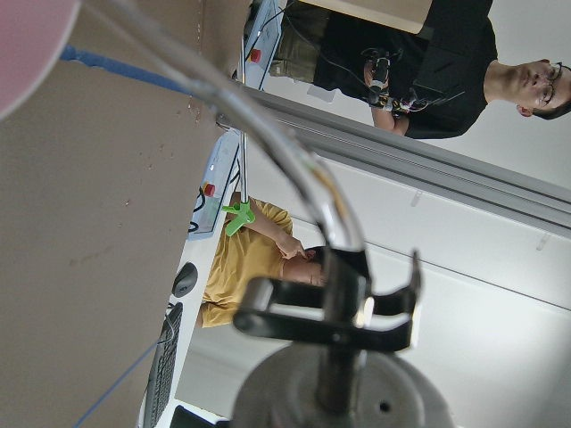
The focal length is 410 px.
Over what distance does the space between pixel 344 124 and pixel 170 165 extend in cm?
23.7

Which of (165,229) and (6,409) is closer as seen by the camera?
(6,409)

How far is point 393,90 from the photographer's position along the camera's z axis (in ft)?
4.237

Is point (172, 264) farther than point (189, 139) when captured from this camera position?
Yes

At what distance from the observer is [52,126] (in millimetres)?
276

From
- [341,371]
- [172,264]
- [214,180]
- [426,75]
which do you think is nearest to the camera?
[341,371]

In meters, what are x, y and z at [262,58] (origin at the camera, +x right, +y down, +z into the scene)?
(-0.060, -0.387, 1.035)

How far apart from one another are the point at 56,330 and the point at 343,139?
40.2cm

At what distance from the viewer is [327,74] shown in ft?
4.965

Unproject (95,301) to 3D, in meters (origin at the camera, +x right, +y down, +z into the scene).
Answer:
(-0.196, 0.091, 0.422)

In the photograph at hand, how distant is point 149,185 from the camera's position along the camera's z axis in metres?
0.457

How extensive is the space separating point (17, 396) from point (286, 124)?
16.68 inches

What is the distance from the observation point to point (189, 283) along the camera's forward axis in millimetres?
1062

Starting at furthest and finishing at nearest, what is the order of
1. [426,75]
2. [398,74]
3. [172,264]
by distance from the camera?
[398,74]
[426,75]
[172,264]

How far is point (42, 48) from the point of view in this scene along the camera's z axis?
0.094 meters

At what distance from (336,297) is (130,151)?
29.2cm

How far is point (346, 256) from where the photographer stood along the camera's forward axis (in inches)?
6.95

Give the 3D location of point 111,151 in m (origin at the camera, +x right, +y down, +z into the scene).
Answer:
(-0.151, -0.053, 0.358)

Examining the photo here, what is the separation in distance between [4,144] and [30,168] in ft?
0.097

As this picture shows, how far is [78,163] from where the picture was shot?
31.7cm

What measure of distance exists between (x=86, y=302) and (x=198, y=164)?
10.18 inches

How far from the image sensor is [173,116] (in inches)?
18.03
